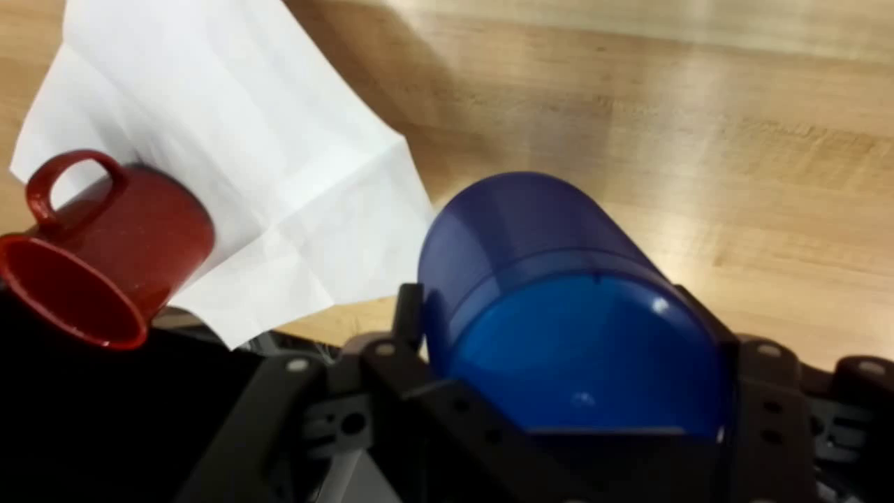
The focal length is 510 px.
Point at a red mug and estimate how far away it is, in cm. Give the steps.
Location: (147, 234)
Edge pixels: (44, 318), (154, 169)
Span in the image = sqrt((154 - 44)**2 + (318 - 169)**2) = 185 px
True span ~ 10.4 cm
Distance = focal length * true span / span in the image = 510 * 10.4 / 185 = 28.7 cm
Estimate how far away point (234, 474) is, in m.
0.081
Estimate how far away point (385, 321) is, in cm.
36.1
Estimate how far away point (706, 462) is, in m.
0.087
